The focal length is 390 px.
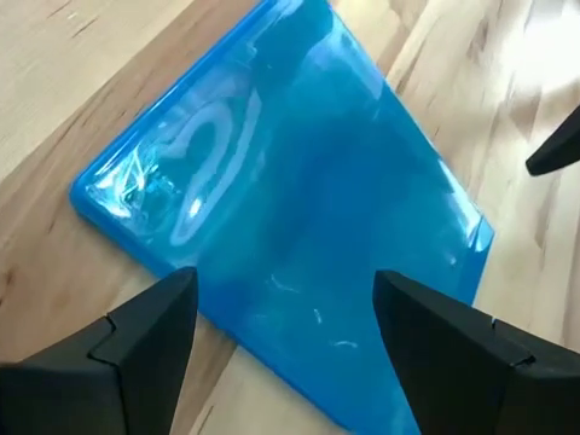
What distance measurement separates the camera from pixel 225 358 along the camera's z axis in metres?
0.131

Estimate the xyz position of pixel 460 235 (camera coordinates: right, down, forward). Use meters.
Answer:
(0.094, 0.010, 0.225)

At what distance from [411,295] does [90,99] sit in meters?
0.107

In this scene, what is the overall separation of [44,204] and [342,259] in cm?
11.4

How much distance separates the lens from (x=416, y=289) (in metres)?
0.094

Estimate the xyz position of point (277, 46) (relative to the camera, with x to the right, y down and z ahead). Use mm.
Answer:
(-6, -72, 165)

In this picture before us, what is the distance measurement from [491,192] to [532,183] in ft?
0.214

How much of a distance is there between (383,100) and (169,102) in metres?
0.115

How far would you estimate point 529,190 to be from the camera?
303 mm

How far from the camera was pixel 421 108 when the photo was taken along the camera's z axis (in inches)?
9.04

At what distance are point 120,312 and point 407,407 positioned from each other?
0.151m

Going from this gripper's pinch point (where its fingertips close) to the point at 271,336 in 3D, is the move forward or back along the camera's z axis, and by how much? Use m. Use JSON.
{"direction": "forward", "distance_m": 0.032}

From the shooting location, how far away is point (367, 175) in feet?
0.614

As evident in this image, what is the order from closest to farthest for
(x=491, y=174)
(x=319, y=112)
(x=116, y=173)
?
(x=116, y=173) < (x=319, y=112) < (x=491, y=174)

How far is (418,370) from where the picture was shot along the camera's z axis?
86mm

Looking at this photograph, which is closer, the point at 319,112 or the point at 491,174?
the point at 319,112

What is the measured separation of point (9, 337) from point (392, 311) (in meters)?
0.098

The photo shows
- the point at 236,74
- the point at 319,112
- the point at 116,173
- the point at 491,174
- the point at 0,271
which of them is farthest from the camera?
the point at 491,174

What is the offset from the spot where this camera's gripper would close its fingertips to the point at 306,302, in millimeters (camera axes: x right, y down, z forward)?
(5, 13, 45)

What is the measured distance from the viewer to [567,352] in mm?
67

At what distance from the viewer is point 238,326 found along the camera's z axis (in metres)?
0.135

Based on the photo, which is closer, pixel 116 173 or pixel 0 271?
pixel 0 271

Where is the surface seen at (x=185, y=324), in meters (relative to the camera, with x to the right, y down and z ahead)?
(-0.024, 0.025, 0.089)

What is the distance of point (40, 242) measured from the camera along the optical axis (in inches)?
4.01

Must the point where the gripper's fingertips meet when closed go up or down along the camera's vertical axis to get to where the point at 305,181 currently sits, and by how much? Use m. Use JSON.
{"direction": "up", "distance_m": 0.035}

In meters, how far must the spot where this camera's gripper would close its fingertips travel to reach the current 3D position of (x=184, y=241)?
0.041

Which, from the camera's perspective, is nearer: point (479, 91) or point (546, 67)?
point (479, 91)
